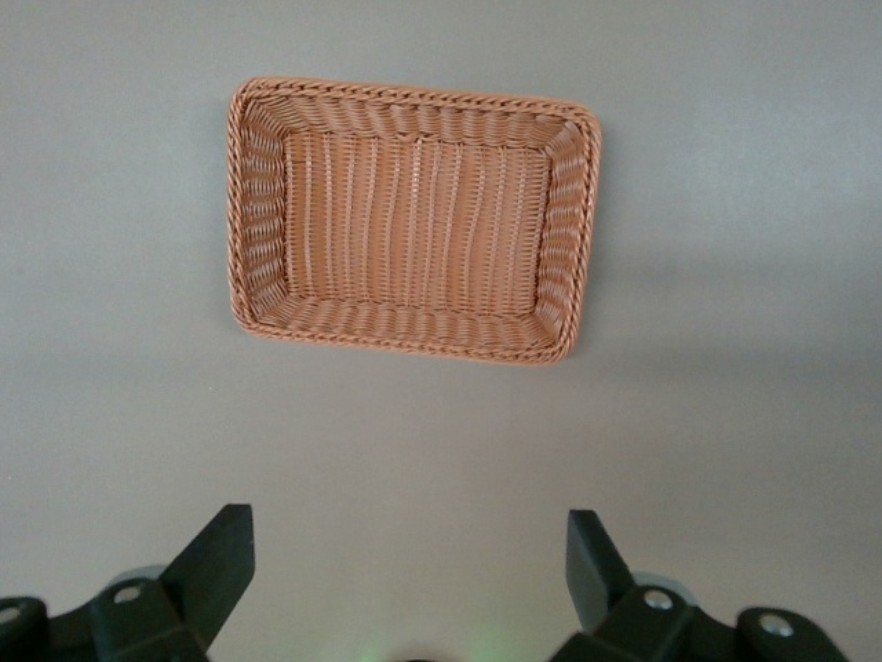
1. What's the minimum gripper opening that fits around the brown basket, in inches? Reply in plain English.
Side to side, the width of the brown basket is about 9.6 inches.
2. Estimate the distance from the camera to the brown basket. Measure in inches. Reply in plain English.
From where the picture was taken, the brown basket is about 22.0 inches away.
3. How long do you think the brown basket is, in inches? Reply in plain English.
At its longest, the brown basket measures roughly 13.5 inches.
